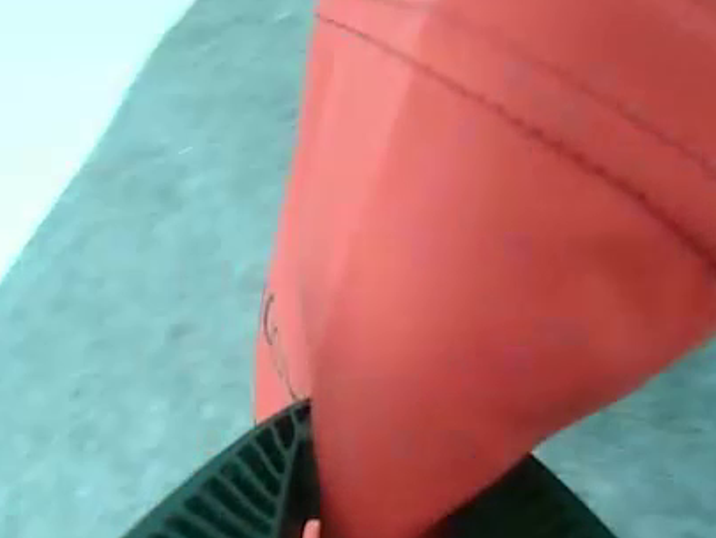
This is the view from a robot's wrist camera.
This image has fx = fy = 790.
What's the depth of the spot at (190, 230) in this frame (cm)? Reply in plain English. Measured from the camera, the spot at (190, 230) is 35.7 cm away.
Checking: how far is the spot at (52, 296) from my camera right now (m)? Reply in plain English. The camera sees the spot at (52, 296) at a depth of 0.395 m.
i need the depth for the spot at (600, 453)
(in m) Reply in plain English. The distance between the lens and the spot at (600, 453) is 0.251 m.
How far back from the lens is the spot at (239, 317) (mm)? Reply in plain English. The distance from the camera to the spot at (239, 317) is 336 mm.
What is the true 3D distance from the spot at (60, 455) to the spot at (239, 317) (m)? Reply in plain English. Taking depth into account, the spot at (60, 455) and the spot at (239, 317) are 0.115 m apart.
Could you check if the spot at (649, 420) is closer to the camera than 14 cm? No.
